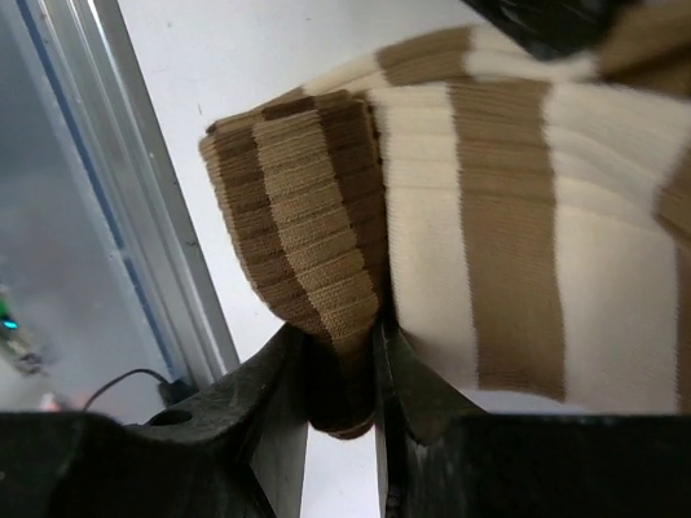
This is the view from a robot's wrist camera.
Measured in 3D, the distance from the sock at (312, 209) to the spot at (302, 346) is 33 mm.
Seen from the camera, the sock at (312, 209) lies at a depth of 118 mm.
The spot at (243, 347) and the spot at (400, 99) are 163 mm apart.
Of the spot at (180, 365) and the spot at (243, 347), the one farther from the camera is the spot at (180, 365).
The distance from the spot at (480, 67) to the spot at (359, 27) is 39 mm.
